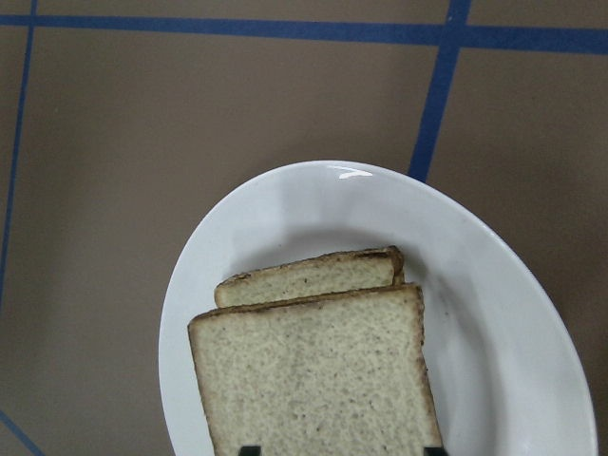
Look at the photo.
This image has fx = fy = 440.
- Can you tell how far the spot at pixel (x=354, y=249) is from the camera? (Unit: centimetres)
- I'd say 21.7 cm.
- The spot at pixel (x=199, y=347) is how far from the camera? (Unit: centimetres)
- The depth is 21.2 cm.
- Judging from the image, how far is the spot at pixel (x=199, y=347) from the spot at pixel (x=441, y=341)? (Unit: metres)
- Somewhere around 0.114 m.
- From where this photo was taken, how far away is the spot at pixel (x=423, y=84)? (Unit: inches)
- 8.5 in from the camera.
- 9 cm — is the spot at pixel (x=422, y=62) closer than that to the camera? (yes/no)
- no
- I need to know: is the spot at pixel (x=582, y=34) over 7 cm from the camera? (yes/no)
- yes
